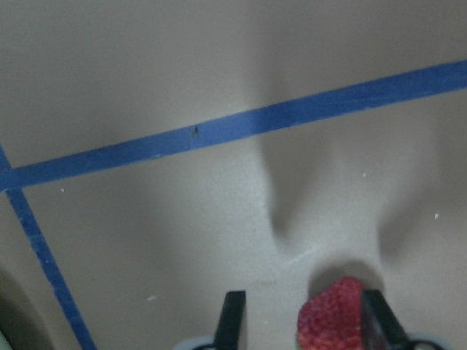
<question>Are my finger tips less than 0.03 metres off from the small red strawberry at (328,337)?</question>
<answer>yes</answer>
